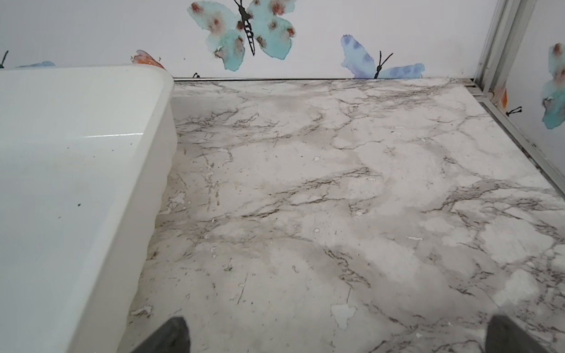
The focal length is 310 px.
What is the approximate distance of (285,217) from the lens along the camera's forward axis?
0.841 ft

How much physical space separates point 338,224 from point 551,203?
195mm

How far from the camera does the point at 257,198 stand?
0.274 metres

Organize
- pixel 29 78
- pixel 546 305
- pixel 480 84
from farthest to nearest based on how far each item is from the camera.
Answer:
pixel 480 84
pixel 29 78
pixel 546 305

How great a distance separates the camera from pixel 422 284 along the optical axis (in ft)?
0.672

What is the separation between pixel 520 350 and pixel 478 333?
0.131 meters

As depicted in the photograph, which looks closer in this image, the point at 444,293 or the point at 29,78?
the point at 444,293

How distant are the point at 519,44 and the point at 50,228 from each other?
0.543 meters

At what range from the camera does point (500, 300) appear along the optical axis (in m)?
0.191

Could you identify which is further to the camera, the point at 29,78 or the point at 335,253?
the point at 29,78

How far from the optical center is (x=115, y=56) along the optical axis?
47.5cm

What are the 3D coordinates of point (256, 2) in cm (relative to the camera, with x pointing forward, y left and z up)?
(42.0, 3.2, 22.2)

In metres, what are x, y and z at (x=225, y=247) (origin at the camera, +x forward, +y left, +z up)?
(0.241, 0.040, -0.049)

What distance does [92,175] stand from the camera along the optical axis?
302mm

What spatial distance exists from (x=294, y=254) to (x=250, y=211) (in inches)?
2.18

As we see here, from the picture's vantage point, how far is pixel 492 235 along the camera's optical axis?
22.6 cm

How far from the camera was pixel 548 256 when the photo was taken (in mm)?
209

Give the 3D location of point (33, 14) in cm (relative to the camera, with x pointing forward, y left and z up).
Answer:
(44.5, 31.8, 19.8)

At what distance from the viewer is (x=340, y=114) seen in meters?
0.364

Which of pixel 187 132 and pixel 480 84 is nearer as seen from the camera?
pixel 187 132

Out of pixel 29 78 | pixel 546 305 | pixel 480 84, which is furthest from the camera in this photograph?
pixel 480 84

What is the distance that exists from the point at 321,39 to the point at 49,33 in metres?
0.370

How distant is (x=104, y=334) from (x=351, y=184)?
0.198 metres
